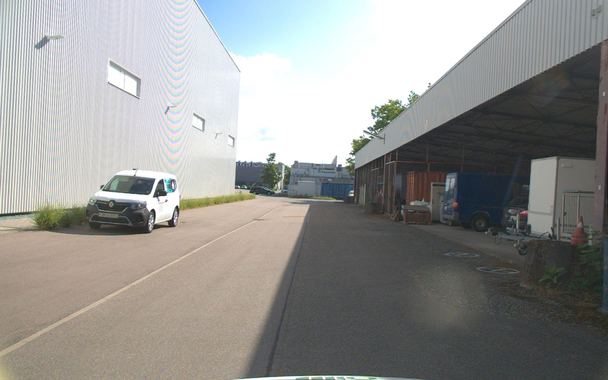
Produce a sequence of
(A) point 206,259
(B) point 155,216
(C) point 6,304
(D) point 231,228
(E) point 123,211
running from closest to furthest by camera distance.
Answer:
(C) point 6,304 < (A) point 206,259 < (E) point 123,211 < (B) point 155,216 < (D) point 231,228

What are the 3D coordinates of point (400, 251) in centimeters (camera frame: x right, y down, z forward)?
(233, 158, 1308)

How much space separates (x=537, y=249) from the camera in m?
8.20

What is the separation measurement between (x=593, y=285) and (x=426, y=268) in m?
3.20

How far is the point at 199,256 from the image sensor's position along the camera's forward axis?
1161 cm

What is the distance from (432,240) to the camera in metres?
16.0

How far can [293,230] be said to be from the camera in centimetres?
1878

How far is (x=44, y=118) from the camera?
59.1 feet

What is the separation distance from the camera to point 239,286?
8.07 meters

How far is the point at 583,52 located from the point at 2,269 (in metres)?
10.6

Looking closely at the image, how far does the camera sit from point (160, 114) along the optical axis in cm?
3116

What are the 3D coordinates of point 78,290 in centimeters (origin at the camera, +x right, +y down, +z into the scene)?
(-339, 146, 751)

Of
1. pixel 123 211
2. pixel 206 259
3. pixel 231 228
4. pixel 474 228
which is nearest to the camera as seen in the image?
pixel 206 259

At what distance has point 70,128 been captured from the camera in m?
19.9

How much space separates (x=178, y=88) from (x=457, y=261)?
27653mm

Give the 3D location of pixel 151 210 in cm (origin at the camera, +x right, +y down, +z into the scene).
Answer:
(-470, 68, 1527)

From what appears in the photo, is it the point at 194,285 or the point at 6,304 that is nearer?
the point at 6,304

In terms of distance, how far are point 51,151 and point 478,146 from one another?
29.5 m

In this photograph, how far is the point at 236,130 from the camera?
60.7 meters

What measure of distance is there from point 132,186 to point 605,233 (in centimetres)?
1424

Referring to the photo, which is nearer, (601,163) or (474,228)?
(601,163)

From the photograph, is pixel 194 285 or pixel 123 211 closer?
pixel 194 285

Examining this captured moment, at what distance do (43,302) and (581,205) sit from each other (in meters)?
10.2
